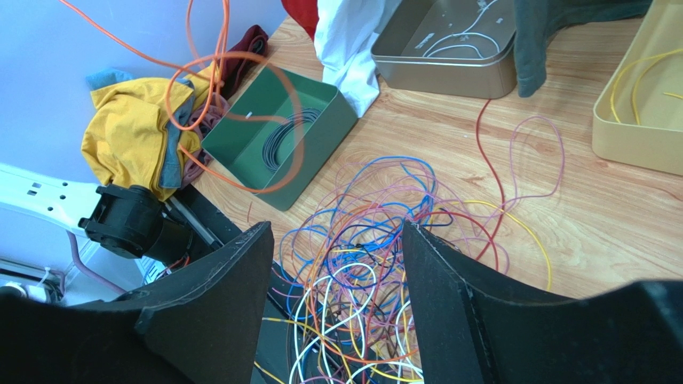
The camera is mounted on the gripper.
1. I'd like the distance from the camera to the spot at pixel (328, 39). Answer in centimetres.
Estimated at 47.2 cm.
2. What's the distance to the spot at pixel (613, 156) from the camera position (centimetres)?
That's 29.8 cm.
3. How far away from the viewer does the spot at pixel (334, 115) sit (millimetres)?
462 mm from the camera.
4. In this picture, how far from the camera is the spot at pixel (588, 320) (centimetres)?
About 4.1 cm from the camera.
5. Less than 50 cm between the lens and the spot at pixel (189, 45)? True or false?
False
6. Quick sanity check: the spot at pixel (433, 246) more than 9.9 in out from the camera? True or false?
False
